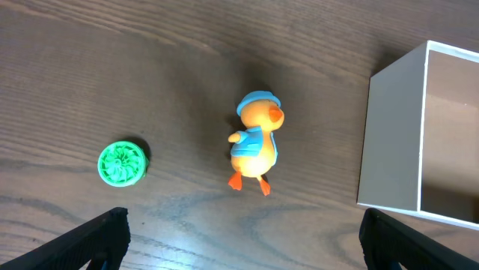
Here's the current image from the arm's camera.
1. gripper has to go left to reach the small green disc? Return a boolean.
true
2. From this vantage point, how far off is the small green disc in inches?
10.9
